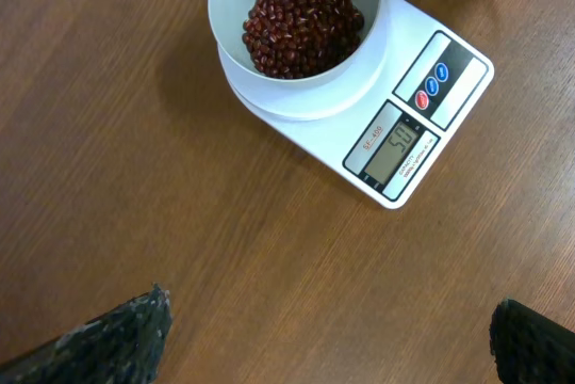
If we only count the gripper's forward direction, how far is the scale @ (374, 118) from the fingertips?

8.5 inches

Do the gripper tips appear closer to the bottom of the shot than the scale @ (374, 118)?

yes

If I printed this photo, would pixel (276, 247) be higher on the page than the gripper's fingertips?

yes

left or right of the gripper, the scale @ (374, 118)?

right

